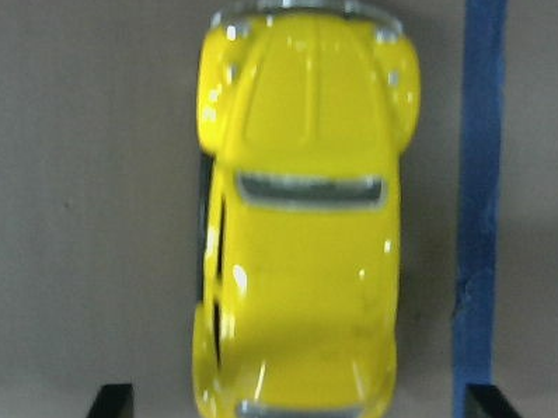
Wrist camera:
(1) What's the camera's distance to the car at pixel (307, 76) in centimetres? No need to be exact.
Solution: 13 cm
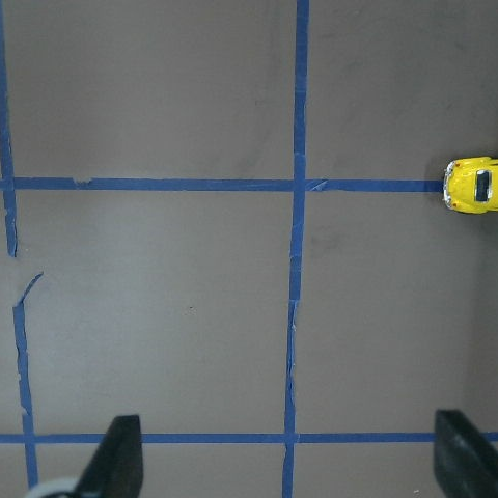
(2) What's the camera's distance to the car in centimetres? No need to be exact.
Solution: 39 cm
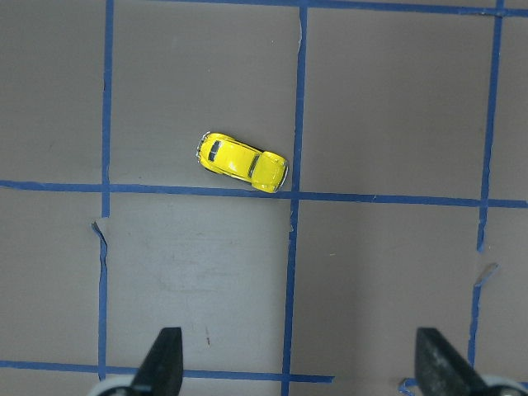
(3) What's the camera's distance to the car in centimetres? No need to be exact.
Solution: 45 cm
